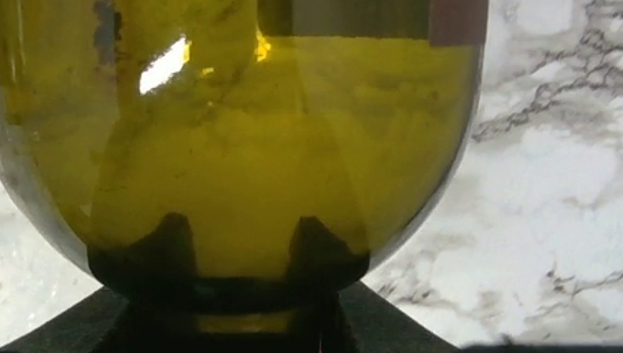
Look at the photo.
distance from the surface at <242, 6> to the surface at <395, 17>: 0.02 meters
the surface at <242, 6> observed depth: 0.07 meters
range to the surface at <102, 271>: 0.09 meters
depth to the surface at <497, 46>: 0.27 meters
